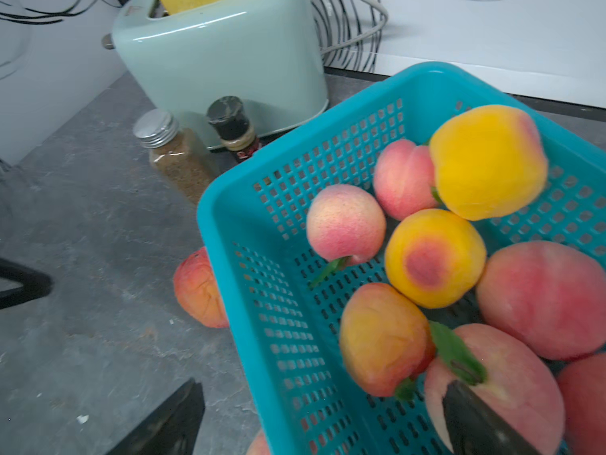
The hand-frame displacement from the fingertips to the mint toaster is 11 cm left, 11 cm up and 27 cm forward.
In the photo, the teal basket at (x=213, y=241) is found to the left of the gripper.
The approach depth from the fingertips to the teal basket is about 11 cm.
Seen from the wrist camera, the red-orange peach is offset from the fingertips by 11 cm left.
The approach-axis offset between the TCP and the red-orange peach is 12 cm.
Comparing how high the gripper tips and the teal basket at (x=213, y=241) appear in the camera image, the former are lower.
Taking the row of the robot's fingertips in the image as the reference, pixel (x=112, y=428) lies below it.
